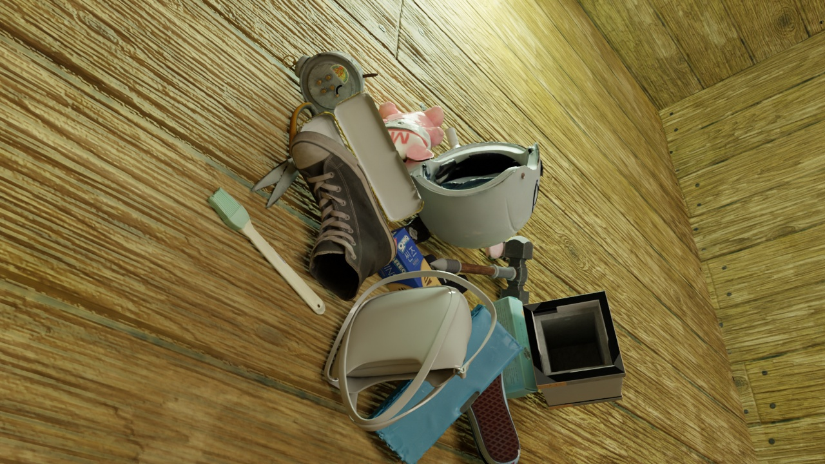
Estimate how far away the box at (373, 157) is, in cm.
91.0
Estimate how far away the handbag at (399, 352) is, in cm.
75.1
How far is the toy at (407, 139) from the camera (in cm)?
102.4
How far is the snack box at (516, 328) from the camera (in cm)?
107.7
